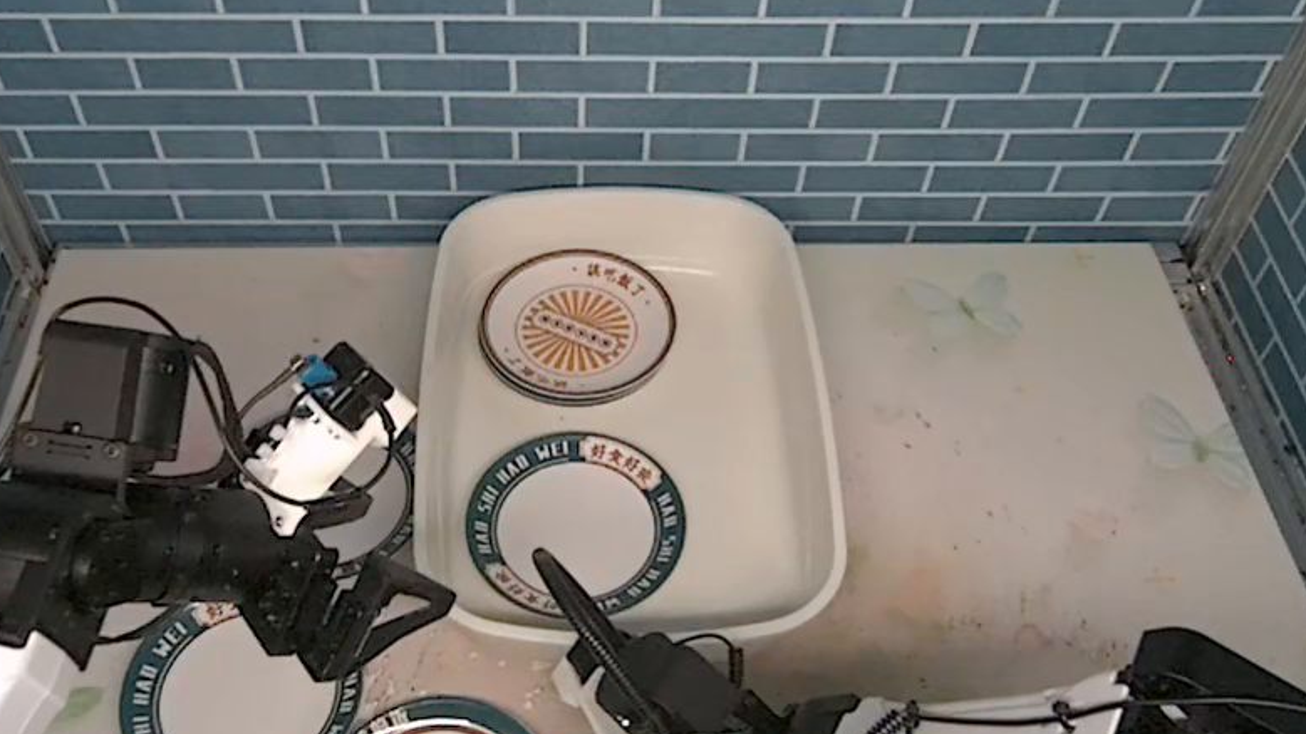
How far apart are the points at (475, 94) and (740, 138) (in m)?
0.253
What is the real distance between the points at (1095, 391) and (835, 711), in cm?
58.5
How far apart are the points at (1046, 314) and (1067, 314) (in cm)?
2.4
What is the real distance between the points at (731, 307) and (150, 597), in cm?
71.6
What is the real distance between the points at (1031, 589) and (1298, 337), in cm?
38.6
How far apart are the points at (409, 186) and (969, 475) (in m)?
0.592
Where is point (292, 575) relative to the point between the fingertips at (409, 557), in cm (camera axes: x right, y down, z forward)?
-4.4, -0.6, -9.5
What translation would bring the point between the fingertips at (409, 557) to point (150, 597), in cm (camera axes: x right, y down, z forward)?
-10.5, -0.1, -12.1
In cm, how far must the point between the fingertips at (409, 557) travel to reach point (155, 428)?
18.2
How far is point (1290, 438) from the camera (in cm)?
115.1
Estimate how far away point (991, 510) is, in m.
1.050
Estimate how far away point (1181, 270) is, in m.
1.265
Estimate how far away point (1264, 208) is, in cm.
119.9
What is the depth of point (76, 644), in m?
0.490
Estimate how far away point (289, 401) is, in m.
0.596
